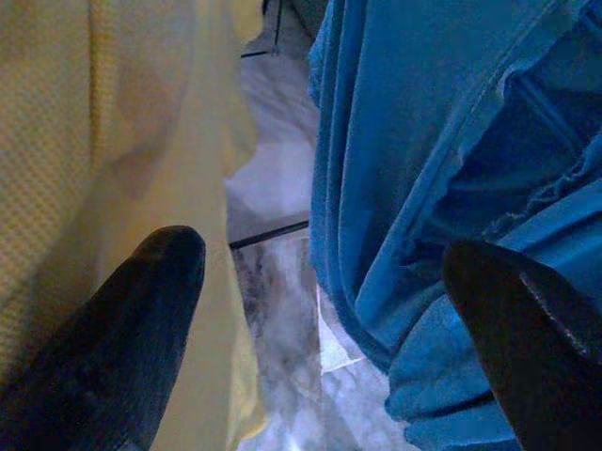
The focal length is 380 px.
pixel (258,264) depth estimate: 0.841 meters.
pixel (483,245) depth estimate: 0.087 meters.
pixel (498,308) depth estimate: 0.078 meters.
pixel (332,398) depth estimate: 0.739 meters.
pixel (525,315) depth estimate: 0.069 meters.
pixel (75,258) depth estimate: 0.076 meters.
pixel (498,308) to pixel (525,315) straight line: 0.009 meters.
